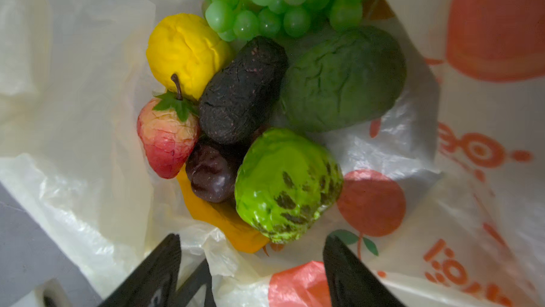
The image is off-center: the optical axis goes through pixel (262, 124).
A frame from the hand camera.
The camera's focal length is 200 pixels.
Question: Assuming camera axes x forward, y left, z up, what's the position vector of the green bumpy ball with respect to the gripper fingertips, in centimeters?
Answer: 2.3, -2.0, 1.9

Question: Give the position of the fake fruits in the camera frame (x forward, y left, z up), in centimeters.
Answer: 14.6, -0.4, 1.6

